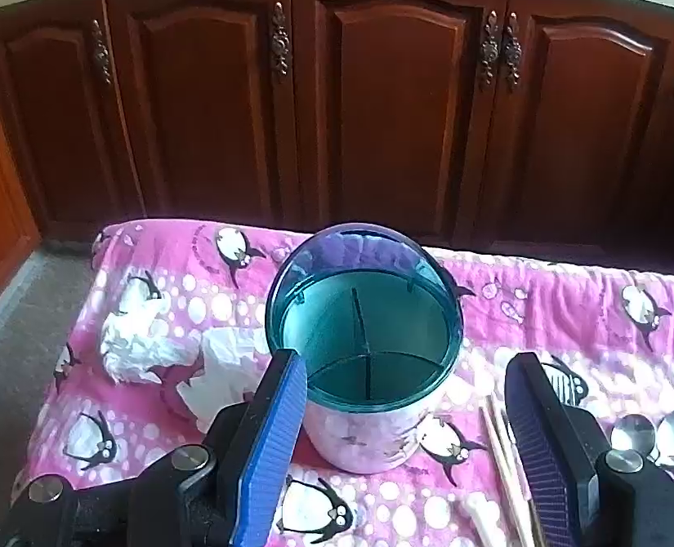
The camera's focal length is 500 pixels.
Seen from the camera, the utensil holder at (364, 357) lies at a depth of 317 mm.
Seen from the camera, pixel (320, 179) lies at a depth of 1089 mm.
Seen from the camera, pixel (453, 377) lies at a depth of 408 mm.
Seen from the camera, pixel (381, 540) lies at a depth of 306 mm.
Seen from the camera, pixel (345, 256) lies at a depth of 341 mm.
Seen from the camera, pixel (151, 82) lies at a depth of 963 mm.
